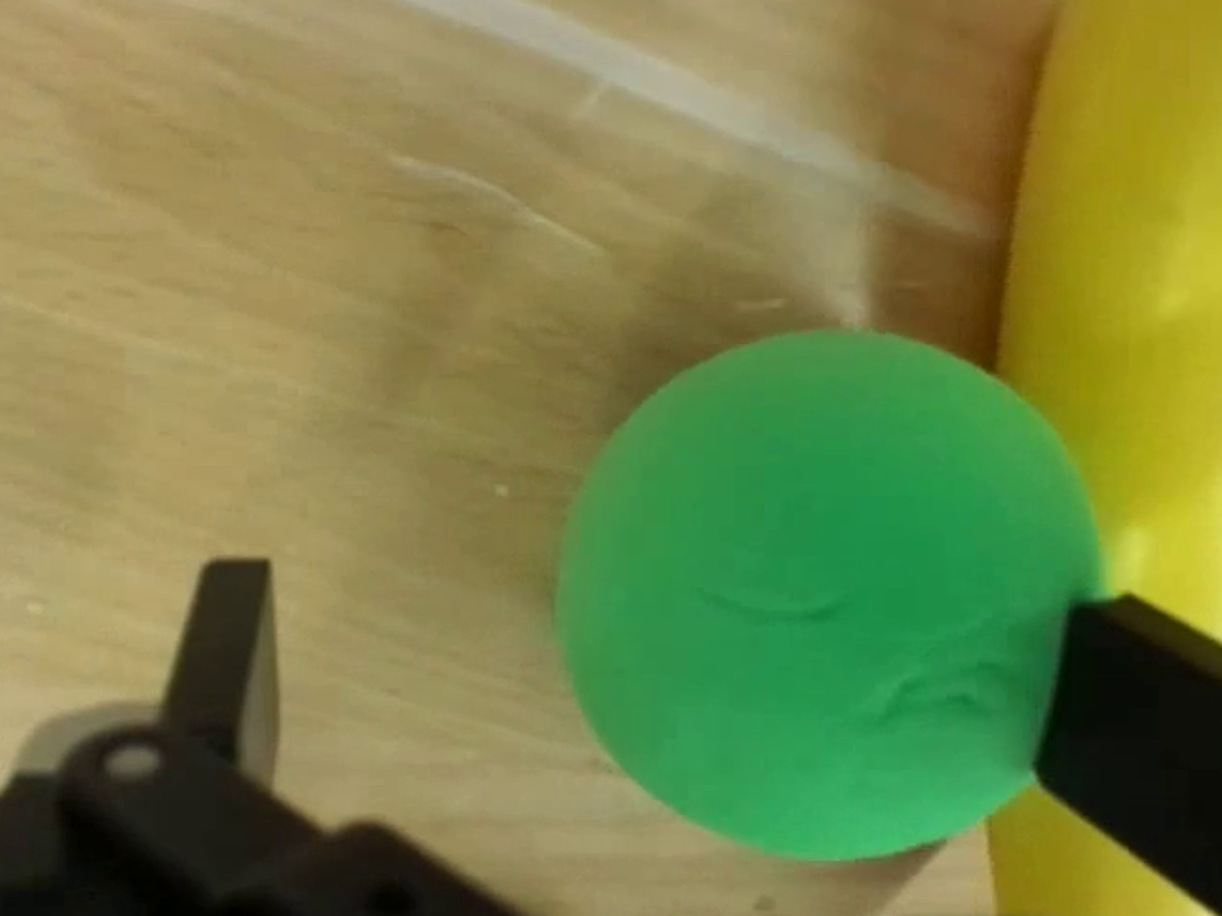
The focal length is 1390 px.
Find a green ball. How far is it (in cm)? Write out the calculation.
Location: (831, 536)
Endpoints: (730, 835), (914, 342)
Apparent span = √((914 - 730)² + (835 - 342)²) = 526 px
True span ≈ 5.6 cm
Distance from the camera = focal length · true span / apparent span = 1390 · 5.6 / 526 = 14.8 cm
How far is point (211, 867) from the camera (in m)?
0.098
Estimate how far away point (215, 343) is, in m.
0.166
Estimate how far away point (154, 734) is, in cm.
11.4
